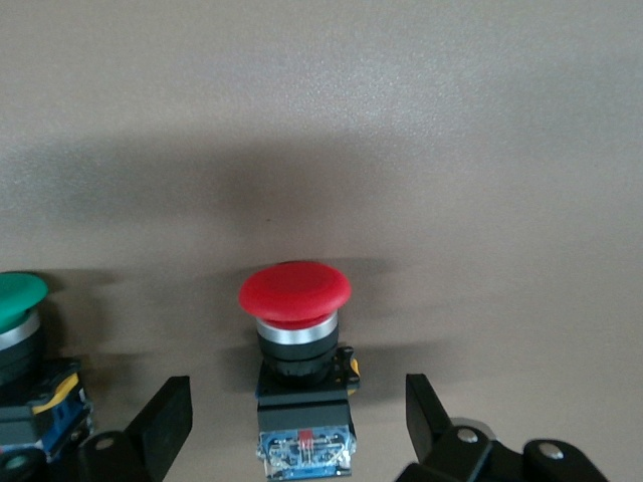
camera depth of the green button at <22, 342> ... 14 cm.
the point at <453, 466> distance from lens ... 9 cm.
camera-to-red button at <293, 346> distance ... 14 cm.
Distance (the point at <432, 94>, the red button at <293, 346>) ... 10 cm.
depth at the point at <576, 215> ... 15 cm.
